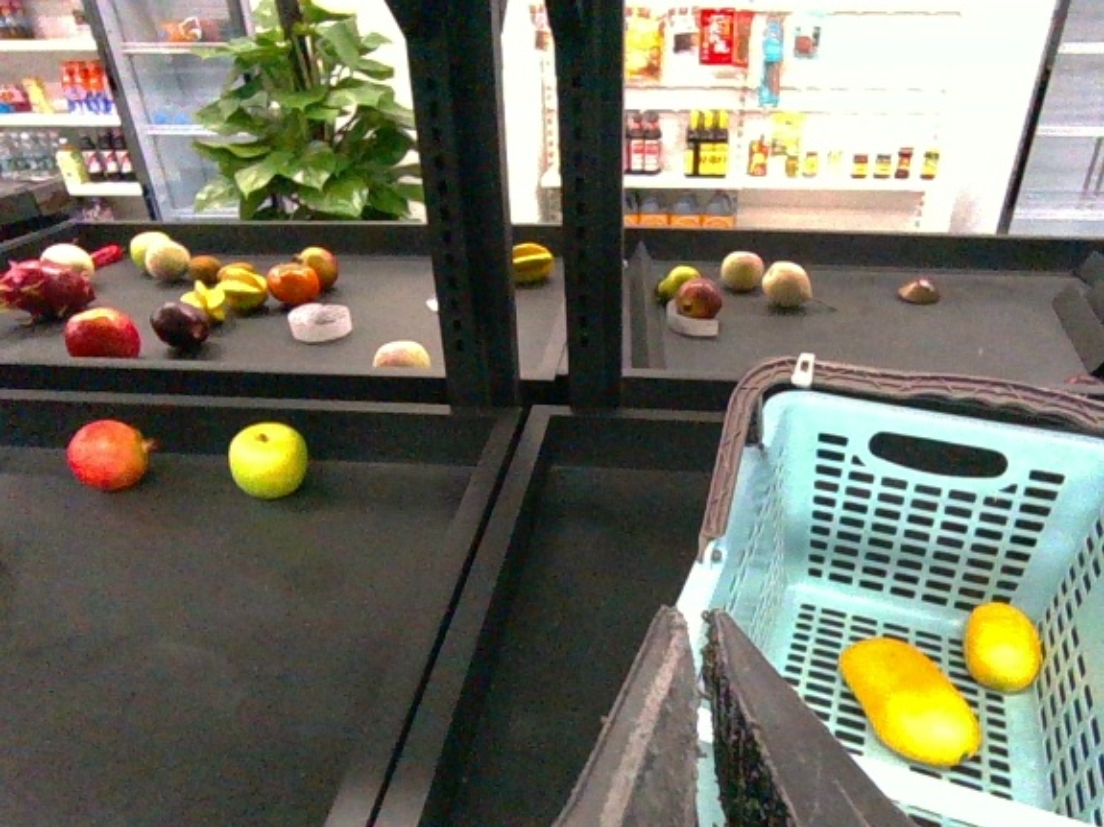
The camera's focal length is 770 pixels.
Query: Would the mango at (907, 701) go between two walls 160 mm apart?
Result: Yep.
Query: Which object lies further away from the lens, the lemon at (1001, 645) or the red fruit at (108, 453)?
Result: The red fruit.
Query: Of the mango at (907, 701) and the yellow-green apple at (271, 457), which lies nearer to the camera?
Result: The mango.
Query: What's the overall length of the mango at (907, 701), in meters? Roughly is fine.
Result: 0.11 m.
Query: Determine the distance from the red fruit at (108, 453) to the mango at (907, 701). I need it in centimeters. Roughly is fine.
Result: 86 cm.
